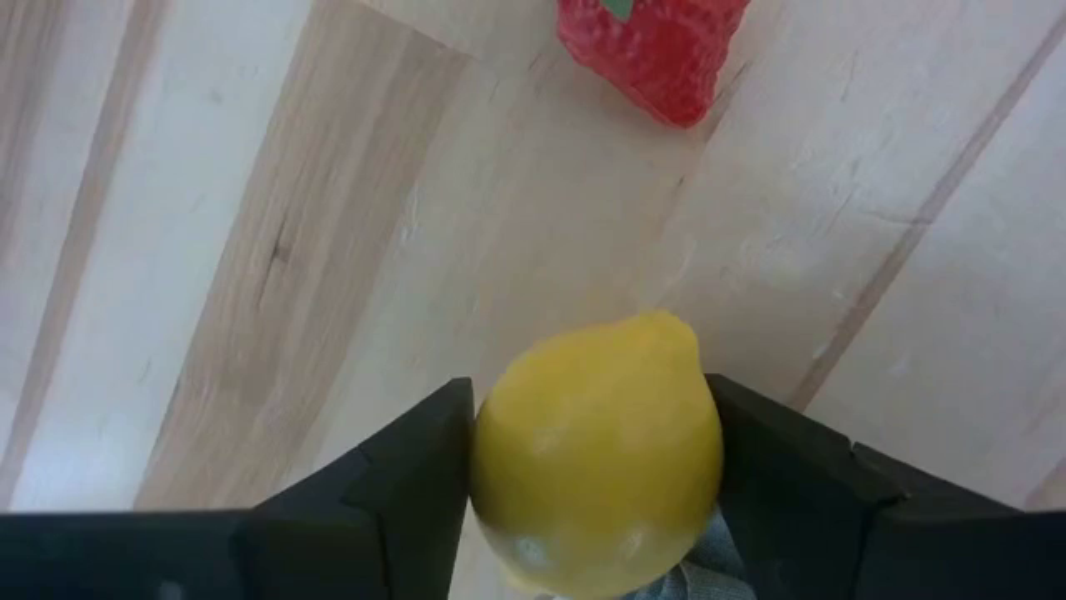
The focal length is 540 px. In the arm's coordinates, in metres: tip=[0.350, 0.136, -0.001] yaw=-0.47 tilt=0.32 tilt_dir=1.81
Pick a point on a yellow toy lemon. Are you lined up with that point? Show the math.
Yellow toy lemon: at (597, 450)
Spot straight below the gripper: (587, 393)
Offset right in the picture ≈ 0.004 m
Offset up in the picture ≈ 0.000 m
Picture right, in the arm's axes = (cos(yaw), sin(yaw)) = (cos(-0.47), sin(-0.47)) = (0.892, -0.453)
Picture up, in the arm's axes = (-sin(yaw), cos(yaw)) = (0.453, 0.892)
Move = offset right × picture right + offset up × picture up = 0.004 × (0.892, -0.453) + 0.000 × (0.453, 0.892) = (0.004, -0.002) m
New position = tip + move = (0.350, 0.136) + (0.004, -0.002) = (0.354, 0.134) m
Distance to move = √(0.004² + (-0.002)²) = 0.004 m
Lined up (within 0.02 m)? 0.004 < 0.02, so yes
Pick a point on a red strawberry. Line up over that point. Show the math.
Red strawberry: at (653, 50)
Spot straight below the gripper: (587, 393)
Offset right in the picture ≈ 0.012 m
Offset up in the picture ≈ 0.062 m
Picture right, in the arm's axes = (cos(yaw), sin(yaw)) = (cos(-0.47), sin(-0.47)) = (0.892, -0.453)
Picture up, in the arm's axes = (-sin(yaw), cos(yaw)) = (0.453, 0.892)
Move = offset right × picture right + offset up × picture up = 0.012 × (0.892, -0.453) + 0.062 × (0.453, 0.892) = (0.039, 0.050) m
New position = tip + move = (0.350, 0.136) + (0.039, 0.050) = (0.389, 0.186) m
Distance to move = √(0.039² + 0.050²) = 0.063 m
Already lined up (within 0.02 m)? 0.063 ≥ 0.02, so no
